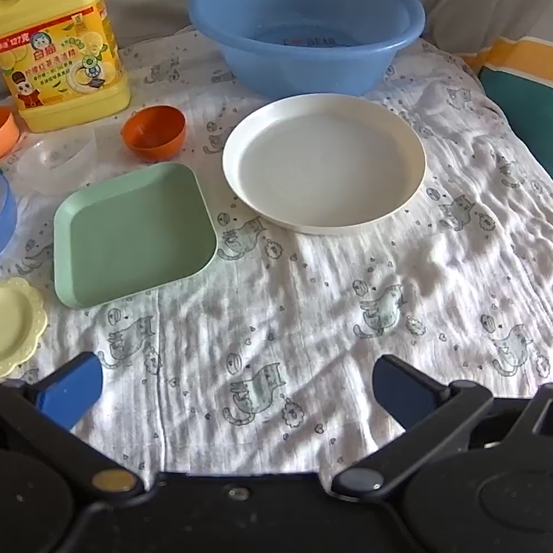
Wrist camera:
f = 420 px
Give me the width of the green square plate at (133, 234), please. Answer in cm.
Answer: 14.7
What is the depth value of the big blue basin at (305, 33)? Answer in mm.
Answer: 527
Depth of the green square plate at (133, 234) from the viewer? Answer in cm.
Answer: 36.4
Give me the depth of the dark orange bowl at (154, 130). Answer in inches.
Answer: 16.8
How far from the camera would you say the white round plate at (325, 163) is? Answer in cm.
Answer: 38.4
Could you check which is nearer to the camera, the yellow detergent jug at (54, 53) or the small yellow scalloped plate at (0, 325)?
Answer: small yellow scalloped plate
